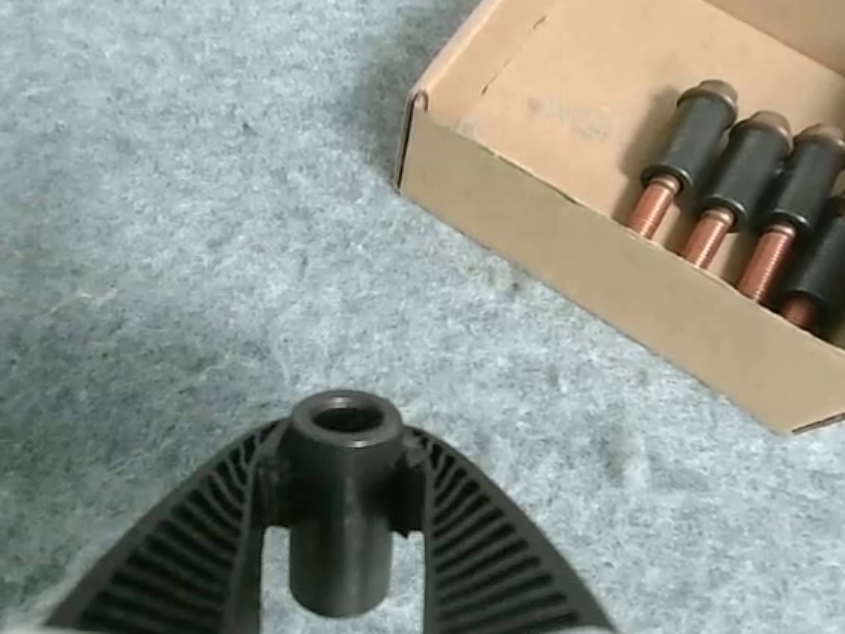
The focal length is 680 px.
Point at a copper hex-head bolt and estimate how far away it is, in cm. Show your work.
Position in the image: (704, 116)
Edge pixels: (665, 149), (708, 171)
Size in pixels = √((708 - 665)² + (171 - 149)²) = 48 px
Real size ≈ 1.6 cm
Distance from the camera = focal length · real size / size in pixels = 680 · 1.6 / 48 = 22.7 cm
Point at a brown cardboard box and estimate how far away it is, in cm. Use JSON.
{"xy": [539, 112], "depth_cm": 24.8}
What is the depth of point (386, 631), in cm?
18.2
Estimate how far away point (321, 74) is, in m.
0.249
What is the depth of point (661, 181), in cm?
22.7
